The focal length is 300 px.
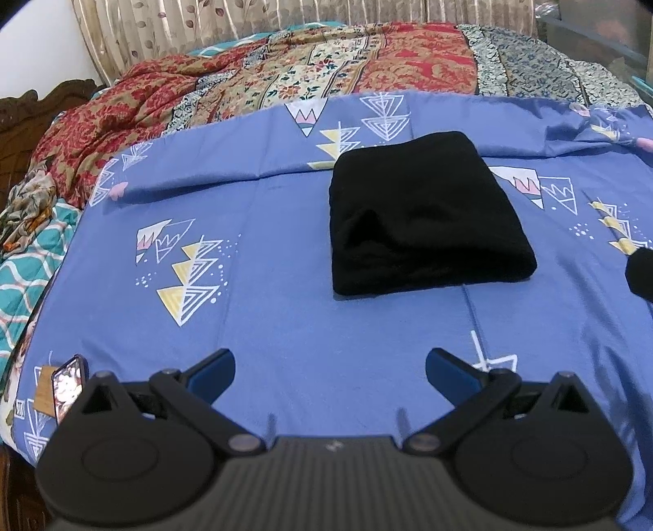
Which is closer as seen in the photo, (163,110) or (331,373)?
(331,373)

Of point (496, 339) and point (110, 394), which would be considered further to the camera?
point (496, 339)

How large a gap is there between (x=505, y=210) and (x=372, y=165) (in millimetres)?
153

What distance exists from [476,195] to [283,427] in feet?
0.900

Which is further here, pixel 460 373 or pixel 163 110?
pixel 163 110

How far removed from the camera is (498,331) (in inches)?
9.34

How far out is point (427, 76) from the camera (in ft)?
1.462

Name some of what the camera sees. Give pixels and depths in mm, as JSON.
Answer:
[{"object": "blue sheet", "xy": [285, 319], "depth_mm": 288}]

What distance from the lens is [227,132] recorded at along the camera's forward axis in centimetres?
48.8

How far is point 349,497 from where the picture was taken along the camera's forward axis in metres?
0.044

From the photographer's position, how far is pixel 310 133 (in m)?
0.463

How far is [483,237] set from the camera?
0.242 metres

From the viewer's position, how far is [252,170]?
455mm

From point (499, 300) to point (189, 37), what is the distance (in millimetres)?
1332

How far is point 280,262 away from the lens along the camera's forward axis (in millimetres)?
335

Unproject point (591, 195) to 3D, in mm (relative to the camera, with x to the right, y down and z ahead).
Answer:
(369, -124, 310)

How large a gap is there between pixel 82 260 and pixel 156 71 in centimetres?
73.9

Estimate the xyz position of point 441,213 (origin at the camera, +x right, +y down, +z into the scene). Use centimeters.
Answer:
(9.6, -6.1, 26.1)
